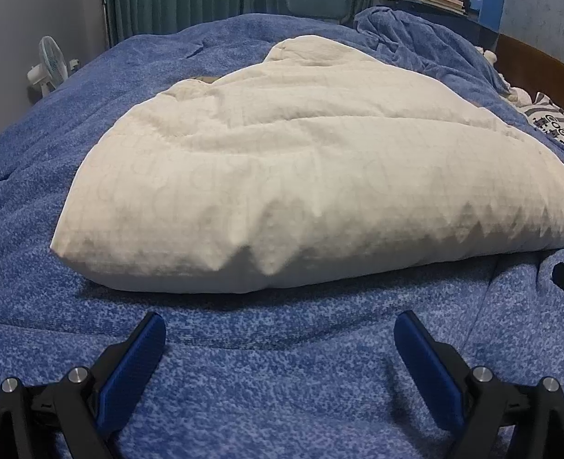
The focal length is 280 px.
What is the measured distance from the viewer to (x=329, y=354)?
0.134 metres

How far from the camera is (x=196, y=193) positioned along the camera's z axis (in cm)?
14.4

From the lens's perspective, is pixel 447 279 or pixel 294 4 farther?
pixel 294 4

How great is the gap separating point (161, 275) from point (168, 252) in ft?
0.045

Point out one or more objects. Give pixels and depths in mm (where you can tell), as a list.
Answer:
- fan (49, 69)
- blue fleece blanket (284, 419): 93 mm
- large cream quilted garment (306, 175): 152 mm

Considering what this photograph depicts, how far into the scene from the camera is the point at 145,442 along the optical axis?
0.064 m

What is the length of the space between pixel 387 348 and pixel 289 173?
0.355ft

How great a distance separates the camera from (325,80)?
0.751ft

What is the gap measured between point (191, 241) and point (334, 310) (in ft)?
0.288

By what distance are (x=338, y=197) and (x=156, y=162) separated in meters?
0.109

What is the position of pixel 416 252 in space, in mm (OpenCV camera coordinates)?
(80, 13, 154)

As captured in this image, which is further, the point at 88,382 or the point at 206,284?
the point at 206,284

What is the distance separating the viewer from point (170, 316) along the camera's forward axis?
0.146 metres

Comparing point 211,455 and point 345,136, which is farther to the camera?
point 345,136

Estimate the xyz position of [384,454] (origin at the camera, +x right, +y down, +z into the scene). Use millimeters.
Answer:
(40, 87, 79)

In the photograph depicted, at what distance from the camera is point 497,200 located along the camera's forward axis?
0.155 m

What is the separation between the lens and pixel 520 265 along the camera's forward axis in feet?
0.577

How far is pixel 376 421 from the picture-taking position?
0.332 feet
